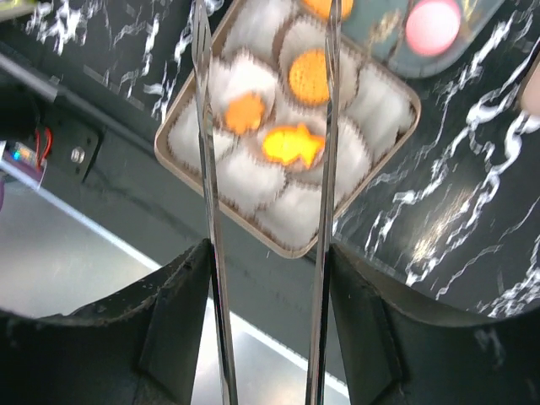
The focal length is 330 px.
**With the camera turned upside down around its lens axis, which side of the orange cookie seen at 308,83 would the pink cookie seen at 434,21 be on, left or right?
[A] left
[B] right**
A

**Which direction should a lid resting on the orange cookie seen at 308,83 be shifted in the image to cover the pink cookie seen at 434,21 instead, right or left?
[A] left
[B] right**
B

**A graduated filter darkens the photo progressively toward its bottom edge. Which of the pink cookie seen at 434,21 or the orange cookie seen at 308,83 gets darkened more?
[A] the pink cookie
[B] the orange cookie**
B

